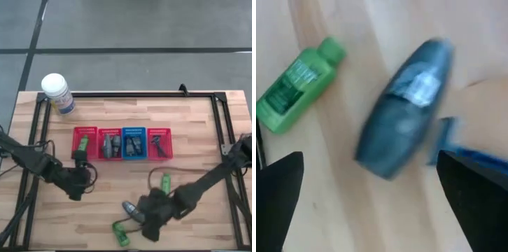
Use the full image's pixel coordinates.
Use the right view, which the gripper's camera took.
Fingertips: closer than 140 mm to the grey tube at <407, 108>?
yes
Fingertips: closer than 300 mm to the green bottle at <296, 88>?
yes
